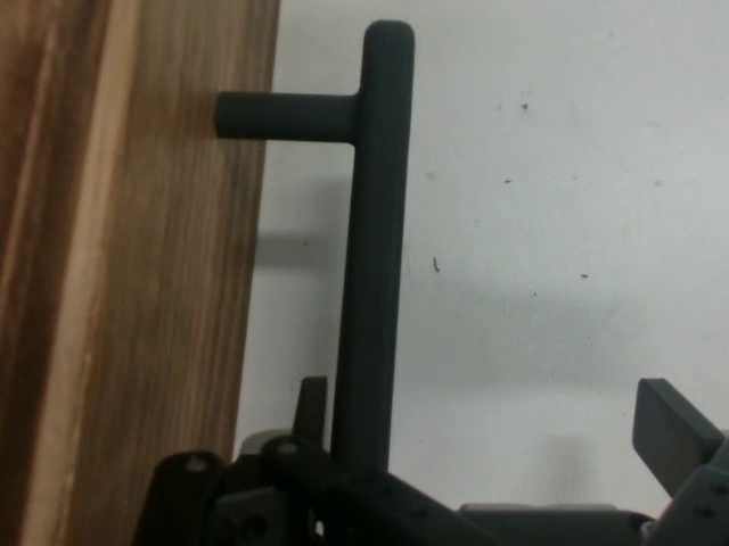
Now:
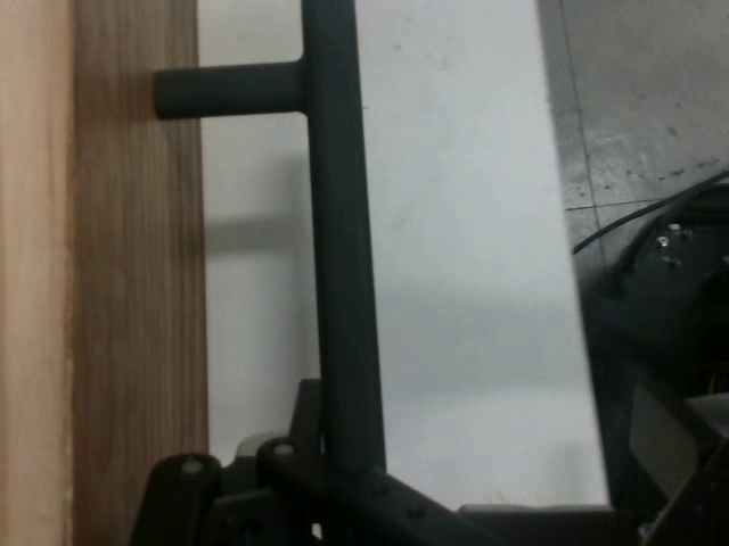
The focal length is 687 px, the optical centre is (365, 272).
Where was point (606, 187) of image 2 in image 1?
out of view
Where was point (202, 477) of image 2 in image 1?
on the gripper
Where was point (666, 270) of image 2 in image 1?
out of view
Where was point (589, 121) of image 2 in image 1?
out of view
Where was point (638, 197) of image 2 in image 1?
out of view
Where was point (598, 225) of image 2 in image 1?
out of view
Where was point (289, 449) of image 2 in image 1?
on the gripper
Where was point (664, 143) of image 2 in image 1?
out of view
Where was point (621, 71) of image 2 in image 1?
out of view
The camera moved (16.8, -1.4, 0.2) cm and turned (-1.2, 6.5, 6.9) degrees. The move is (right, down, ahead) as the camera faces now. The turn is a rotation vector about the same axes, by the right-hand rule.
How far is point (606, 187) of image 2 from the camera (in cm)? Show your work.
Match in image 1: out of view, so can't triangulate
Depth ~ 81.3 cm
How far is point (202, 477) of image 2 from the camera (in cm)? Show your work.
Match in image 1: it moves with the camera, so can't triangulate
Depth ~ 11.6 cm
